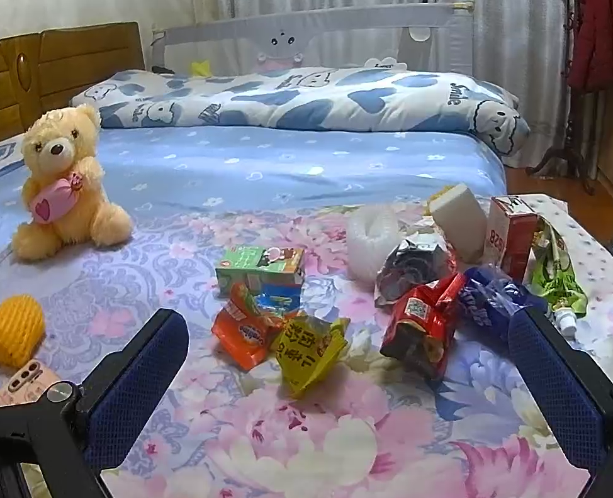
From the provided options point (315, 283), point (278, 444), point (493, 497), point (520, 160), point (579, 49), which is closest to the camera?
point (493, 497)

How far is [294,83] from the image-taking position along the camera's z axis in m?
1.482

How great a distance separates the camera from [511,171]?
222.6 centimetres

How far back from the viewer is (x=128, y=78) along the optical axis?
189.1 centimetres

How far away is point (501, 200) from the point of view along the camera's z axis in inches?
13.79

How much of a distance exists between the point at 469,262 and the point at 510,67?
2.213 m

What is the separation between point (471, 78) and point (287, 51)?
1052 mm

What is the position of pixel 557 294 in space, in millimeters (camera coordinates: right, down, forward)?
(237, 51, 315)

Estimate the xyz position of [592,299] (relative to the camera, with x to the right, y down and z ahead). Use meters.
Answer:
(0.290, 0.063, 0.320)

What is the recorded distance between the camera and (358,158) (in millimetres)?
909

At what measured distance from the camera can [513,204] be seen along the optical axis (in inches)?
13.47

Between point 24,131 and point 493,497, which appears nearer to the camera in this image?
point 493,497

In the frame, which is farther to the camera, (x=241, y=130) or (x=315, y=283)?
(x=241, y=130)

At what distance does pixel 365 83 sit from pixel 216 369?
1.160 meters

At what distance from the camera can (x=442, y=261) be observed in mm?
348

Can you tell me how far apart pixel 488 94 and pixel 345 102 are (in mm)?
460

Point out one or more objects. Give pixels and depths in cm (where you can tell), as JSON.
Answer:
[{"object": "red packet", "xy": [421, 321], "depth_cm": 26.4}, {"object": "rolled quilt", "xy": [302, 98], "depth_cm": 125.9}, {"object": "yellow toy", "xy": [12, 331]}, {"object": "yellow wrapper", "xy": [311, 349], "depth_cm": 27.5}, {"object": "teddy bear", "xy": [66, 183], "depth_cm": 45.2}, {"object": "phone", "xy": [25, 384]}]

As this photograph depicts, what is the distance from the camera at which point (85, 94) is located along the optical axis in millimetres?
1701
